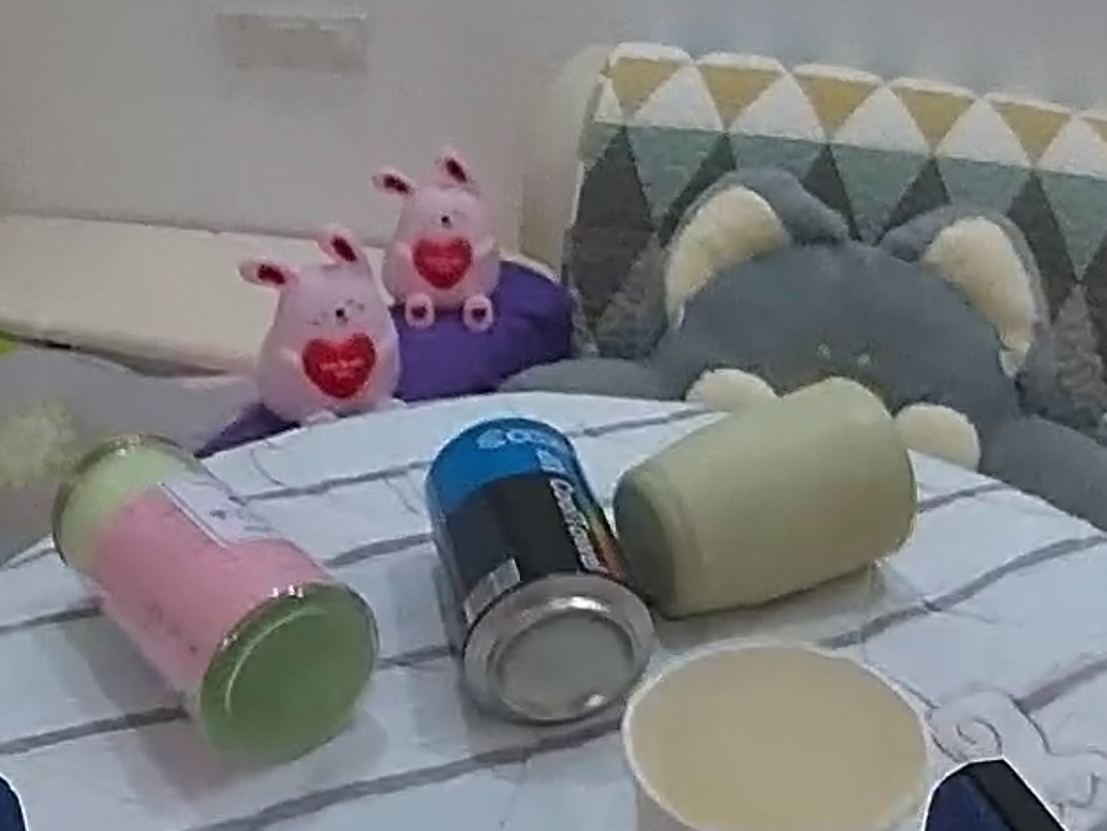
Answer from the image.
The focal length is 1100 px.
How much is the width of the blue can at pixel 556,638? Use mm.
59mm
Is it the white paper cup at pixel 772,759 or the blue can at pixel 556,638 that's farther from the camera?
the blue can
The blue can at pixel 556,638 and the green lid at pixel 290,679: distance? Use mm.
86mm
